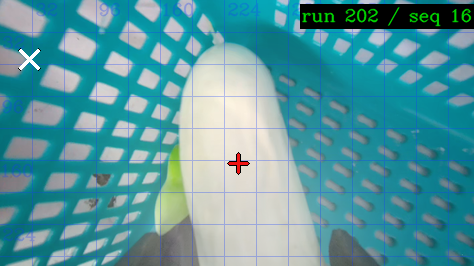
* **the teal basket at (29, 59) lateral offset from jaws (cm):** 5.2 to the left
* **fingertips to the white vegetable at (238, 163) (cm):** 3.8
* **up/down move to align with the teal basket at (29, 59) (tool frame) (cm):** 7.4 up
